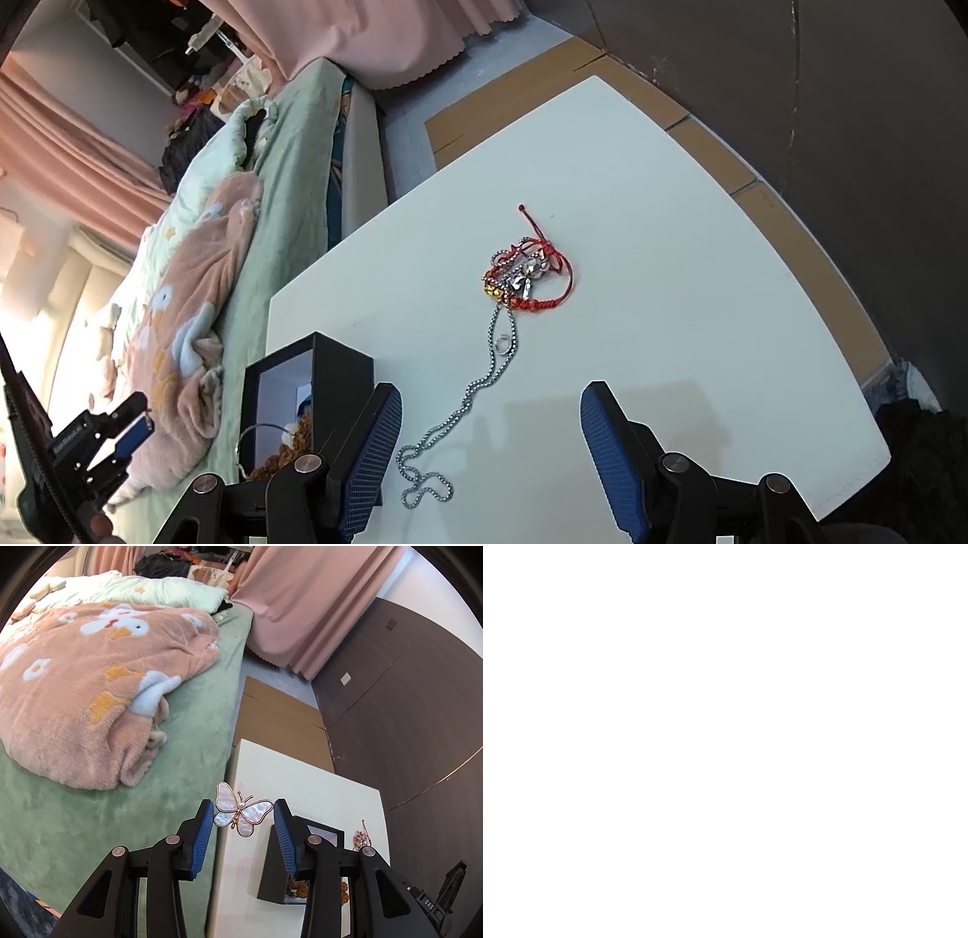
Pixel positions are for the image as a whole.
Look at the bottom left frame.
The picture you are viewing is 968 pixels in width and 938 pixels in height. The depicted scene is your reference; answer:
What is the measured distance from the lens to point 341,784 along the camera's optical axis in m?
0.369

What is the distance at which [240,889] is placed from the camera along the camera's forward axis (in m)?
0.180

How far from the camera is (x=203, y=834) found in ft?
0.276

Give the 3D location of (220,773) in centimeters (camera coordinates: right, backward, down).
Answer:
(-3.1, -27.8, 4.8)

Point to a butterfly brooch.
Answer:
(239, 810)

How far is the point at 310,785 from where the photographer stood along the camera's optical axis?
33.0cm

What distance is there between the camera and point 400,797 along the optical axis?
57.0 cm

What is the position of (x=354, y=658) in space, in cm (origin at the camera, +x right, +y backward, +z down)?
(86.1, -114.1, -66.5)

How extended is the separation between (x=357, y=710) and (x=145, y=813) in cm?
122.7

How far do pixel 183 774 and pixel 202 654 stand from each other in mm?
314

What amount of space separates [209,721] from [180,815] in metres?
0.172

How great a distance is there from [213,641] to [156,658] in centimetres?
24.2

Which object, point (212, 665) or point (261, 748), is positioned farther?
point (212, 665)

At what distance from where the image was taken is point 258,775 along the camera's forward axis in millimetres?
297

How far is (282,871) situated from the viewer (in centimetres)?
17.2

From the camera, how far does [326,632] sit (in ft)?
3.966

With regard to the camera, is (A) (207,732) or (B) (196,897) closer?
(B) (196,897)

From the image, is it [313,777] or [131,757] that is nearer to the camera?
[131,757]
